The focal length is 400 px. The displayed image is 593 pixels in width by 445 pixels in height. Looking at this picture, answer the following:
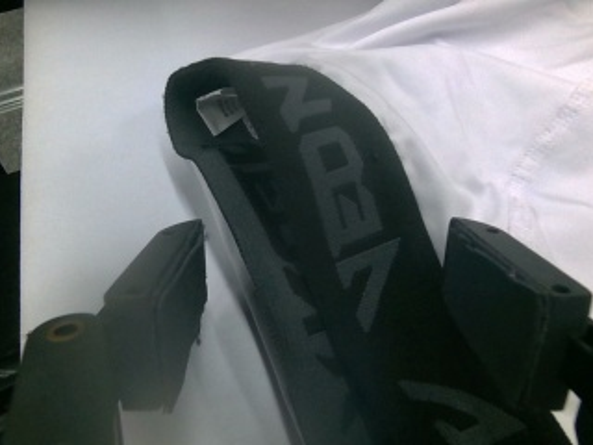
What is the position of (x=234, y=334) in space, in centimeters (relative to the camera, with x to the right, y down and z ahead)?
(-1.9, 3.4, 12.1)

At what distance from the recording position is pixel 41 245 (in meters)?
0.130

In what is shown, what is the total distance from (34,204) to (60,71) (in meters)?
0.068

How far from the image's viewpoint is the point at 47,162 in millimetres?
147

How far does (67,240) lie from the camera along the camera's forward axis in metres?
0.132

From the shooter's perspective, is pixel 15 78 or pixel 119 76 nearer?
pixel 119 76

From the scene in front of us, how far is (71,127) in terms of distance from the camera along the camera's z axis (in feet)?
0.511

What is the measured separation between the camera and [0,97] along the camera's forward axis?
45.07 inches

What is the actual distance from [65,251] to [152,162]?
0.142 feet

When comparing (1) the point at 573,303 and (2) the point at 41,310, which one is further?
(2) the point at 41,310

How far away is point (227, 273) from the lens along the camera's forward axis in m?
0.114

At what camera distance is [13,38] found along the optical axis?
1.284m

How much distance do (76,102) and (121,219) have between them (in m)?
0.062

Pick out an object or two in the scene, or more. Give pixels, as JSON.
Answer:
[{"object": "black waistband", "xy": [314, 186]}, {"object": "white garment", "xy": [543, 112]}]

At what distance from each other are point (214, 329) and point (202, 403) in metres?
0.021

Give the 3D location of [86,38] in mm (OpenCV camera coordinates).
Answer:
(-96, -84, 180)

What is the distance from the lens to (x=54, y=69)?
0.559 ft

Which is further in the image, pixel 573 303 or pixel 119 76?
pixel 119 76
